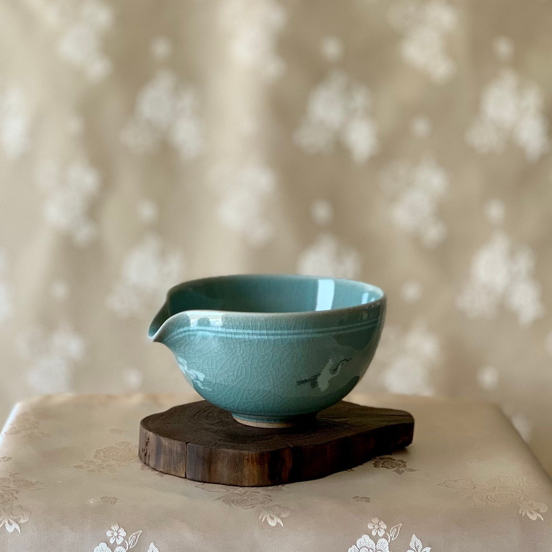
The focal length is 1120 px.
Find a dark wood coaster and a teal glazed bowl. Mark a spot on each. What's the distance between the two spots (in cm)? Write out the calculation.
Dark wood coaster: at (267, 449), depth ~ 72.2 cm
Teal glazed bowl: at (272, 341), depth ~ 70.9 cm
Offset across the image ~ 7.1 cm
Depth offset = 72.2 - 70.9 = 1.3 cm
Distance = sqrt(offset across the image**2 + depth offset**2) = sqrt(7.1**2 + 1.3**2) = 7.2 cm
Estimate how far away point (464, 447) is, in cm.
81.6
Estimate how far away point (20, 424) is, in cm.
84.4
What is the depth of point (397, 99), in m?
1.083
